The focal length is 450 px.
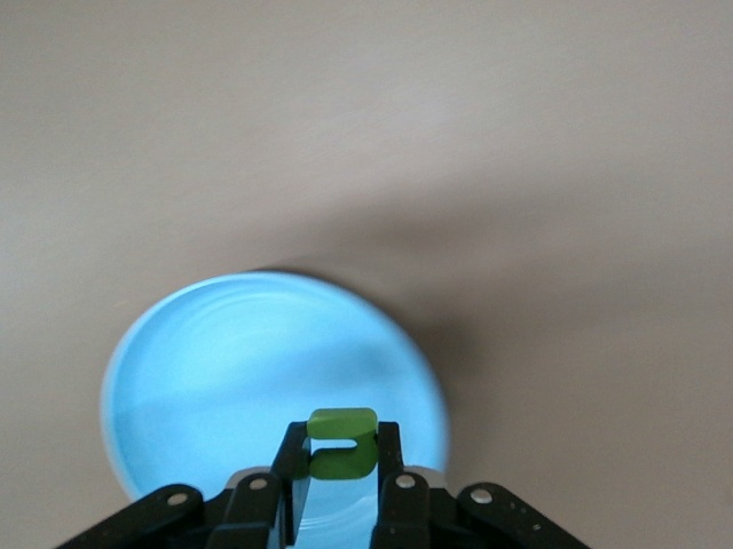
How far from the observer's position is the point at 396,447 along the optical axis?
140mm

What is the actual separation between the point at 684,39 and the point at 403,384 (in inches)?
8.90

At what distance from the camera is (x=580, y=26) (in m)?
0.22

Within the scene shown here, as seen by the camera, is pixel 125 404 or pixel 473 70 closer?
pixel 473 70

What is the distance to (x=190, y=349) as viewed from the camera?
0.859 feet

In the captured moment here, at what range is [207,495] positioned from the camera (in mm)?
282

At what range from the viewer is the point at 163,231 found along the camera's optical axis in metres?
0.25

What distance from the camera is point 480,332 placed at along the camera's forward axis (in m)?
0.26

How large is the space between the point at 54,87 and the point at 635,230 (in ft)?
1.06

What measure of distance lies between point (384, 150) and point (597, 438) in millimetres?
213

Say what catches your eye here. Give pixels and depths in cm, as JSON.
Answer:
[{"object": "blue plate", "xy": [206, 378], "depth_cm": 26.7}, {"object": "green arch letter", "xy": [343, 424], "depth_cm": 15.0}]

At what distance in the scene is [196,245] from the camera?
0.832 feet

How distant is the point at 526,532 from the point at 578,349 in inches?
7.19

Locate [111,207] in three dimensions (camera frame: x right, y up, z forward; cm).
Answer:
(-14.7, 4.1, 25.1)

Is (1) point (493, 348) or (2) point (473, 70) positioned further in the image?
(1) point (493, 348)

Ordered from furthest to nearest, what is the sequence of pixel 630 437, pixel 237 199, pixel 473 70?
pixel 630 437
pixel 237 199
pixel 473 70

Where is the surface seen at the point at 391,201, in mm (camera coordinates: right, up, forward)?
(11, 42, 242)

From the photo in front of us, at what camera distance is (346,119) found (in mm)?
233
